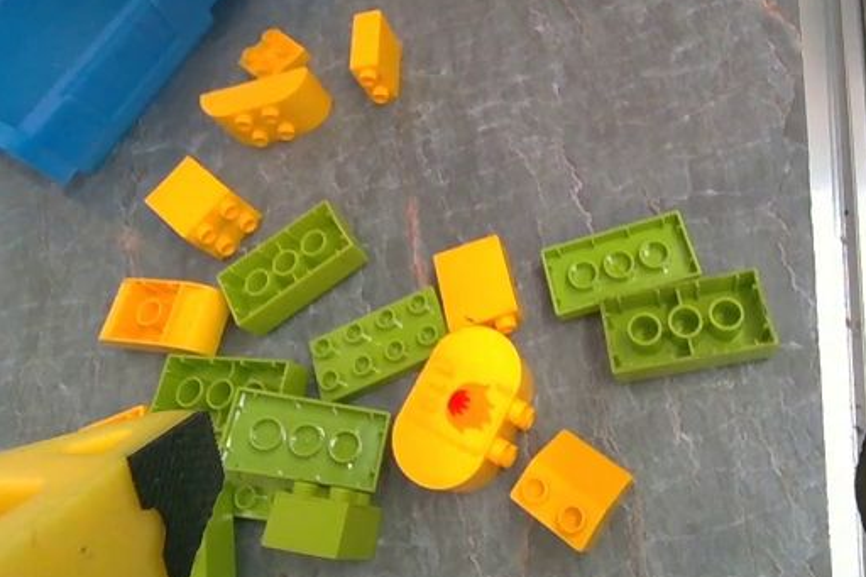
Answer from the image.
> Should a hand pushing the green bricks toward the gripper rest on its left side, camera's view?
no
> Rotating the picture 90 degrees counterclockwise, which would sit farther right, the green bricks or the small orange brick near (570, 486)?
the small orange brick
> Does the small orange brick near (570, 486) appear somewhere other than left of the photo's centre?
yes
